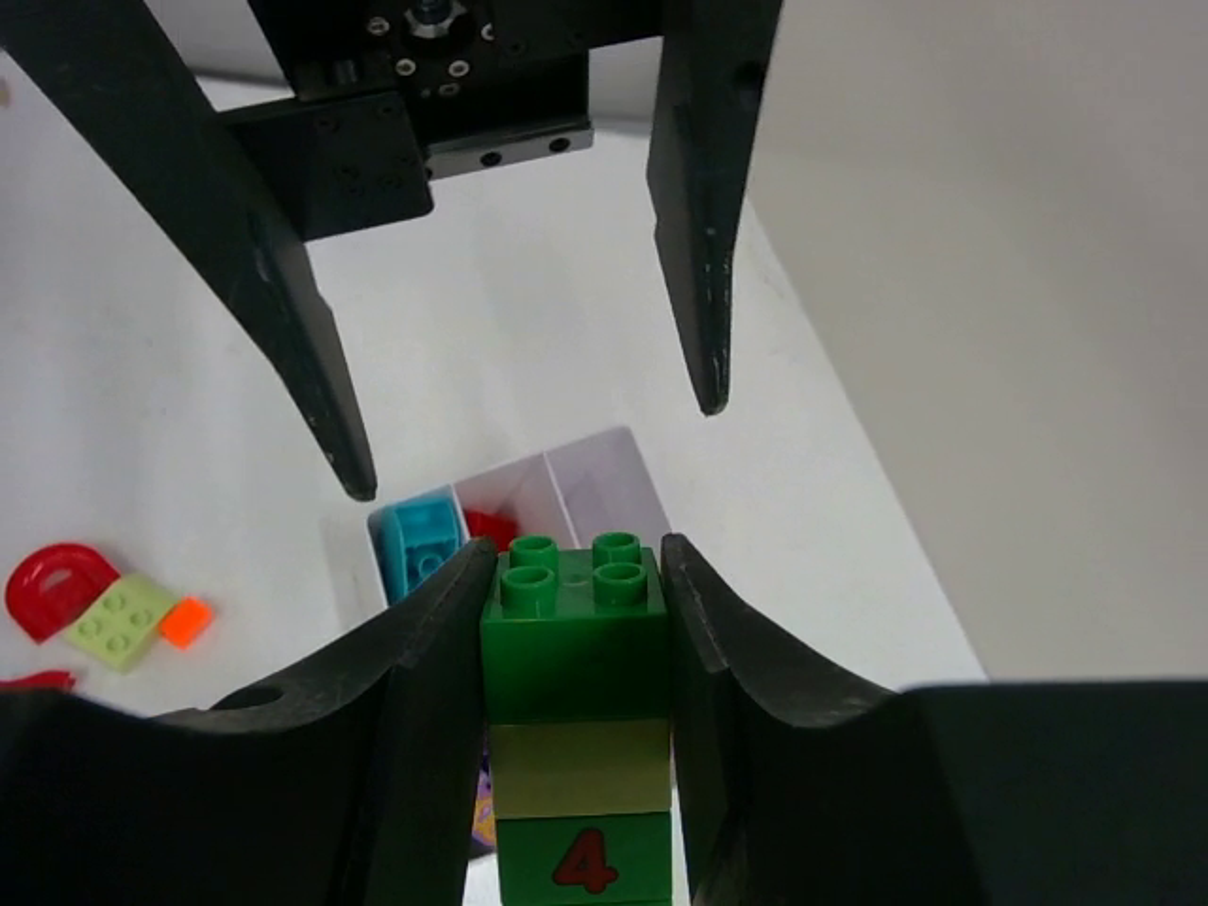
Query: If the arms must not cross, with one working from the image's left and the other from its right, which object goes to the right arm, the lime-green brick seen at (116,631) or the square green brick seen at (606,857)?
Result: the square green brick
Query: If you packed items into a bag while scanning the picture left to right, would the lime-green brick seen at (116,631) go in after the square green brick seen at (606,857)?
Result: no
